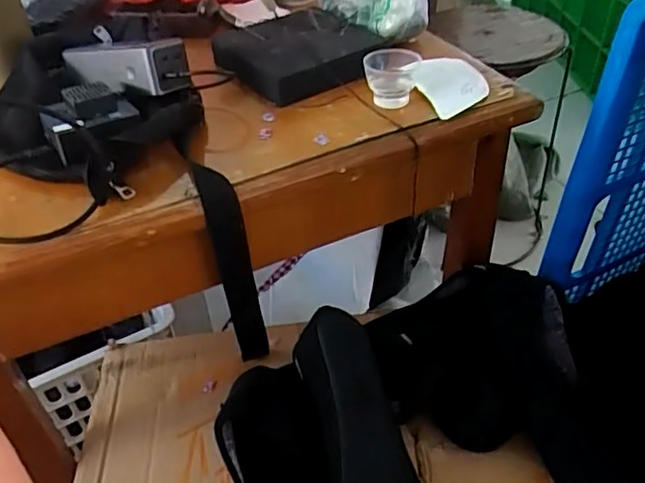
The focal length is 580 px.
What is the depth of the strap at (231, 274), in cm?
57.4
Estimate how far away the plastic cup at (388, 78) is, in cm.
58.5
